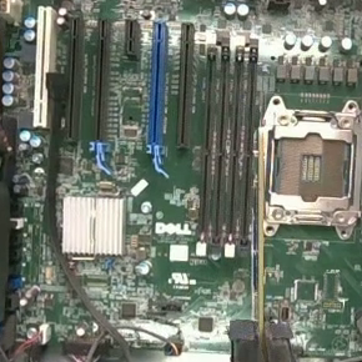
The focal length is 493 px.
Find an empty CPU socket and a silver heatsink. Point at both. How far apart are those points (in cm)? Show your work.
Empty CPU socket: pixel (311, 166), depth: about 36.4 cm
Silver heatsink: pixel (91, 226), depth: about 35.9 cm
Offset in the image plane: about 16.7 cm
Depth offset = 36.4 - 35.9 = 0.5 cm
Total distance = sqrt(offset in the image plane^2 + depth offset^2) = sqrt(16.7^2 + 0.5^2) = 16.7 cm
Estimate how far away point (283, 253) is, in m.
0.369
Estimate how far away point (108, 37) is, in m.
0.356
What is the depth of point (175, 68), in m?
0.362
